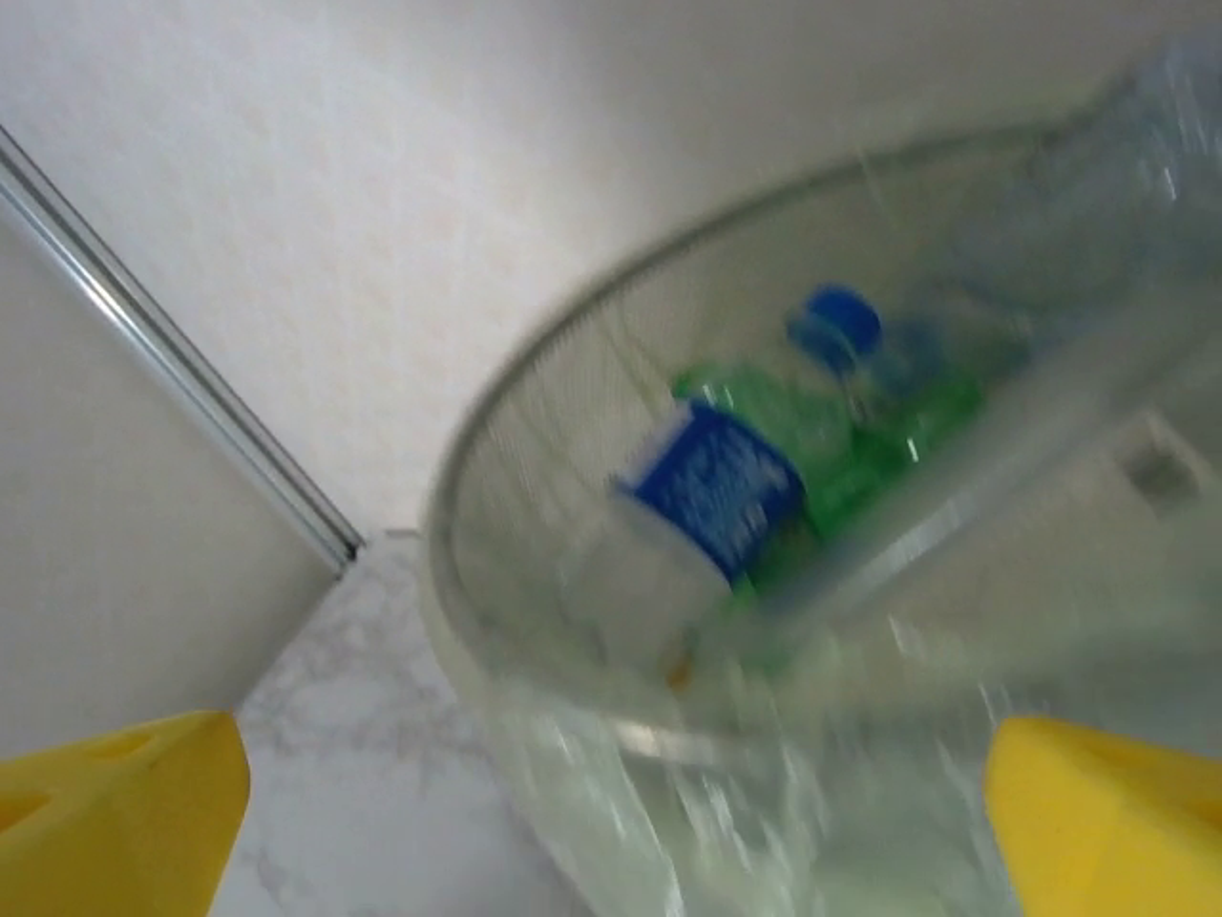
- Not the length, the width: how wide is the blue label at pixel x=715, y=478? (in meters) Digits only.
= 0.044
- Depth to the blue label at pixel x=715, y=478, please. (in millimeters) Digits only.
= 236
